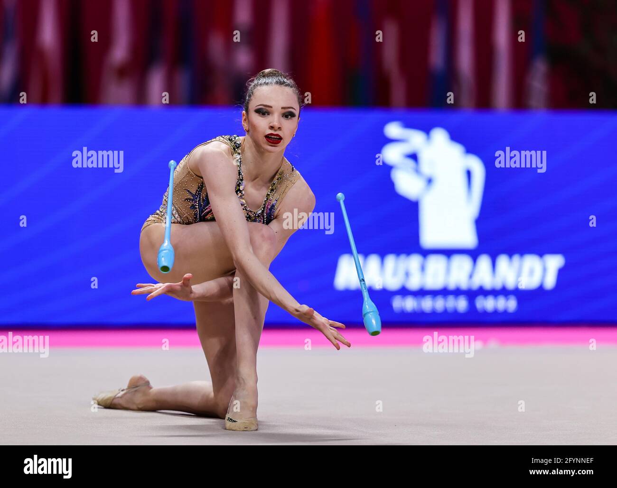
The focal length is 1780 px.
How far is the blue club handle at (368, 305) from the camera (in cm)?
478.1
